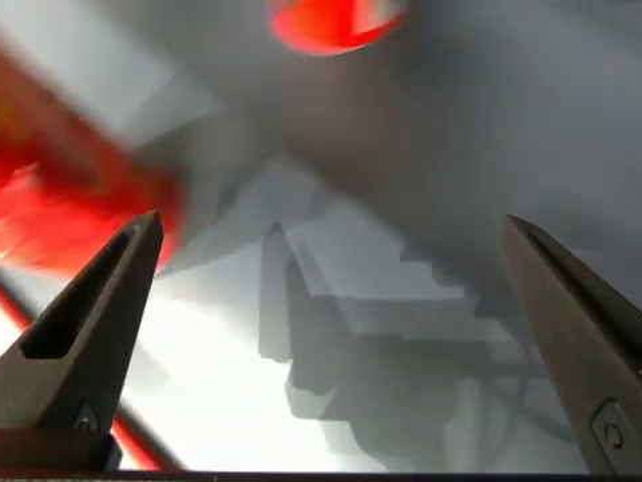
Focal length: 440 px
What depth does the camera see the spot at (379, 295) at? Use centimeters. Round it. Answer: 21 cm.
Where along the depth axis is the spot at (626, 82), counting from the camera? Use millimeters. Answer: 225 mm.
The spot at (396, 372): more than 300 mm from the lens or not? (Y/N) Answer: N.
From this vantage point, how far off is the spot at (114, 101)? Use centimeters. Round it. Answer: 25 cm.
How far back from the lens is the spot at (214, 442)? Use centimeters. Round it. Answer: 19 cm.
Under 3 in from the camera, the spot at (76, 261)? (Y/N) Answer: N.
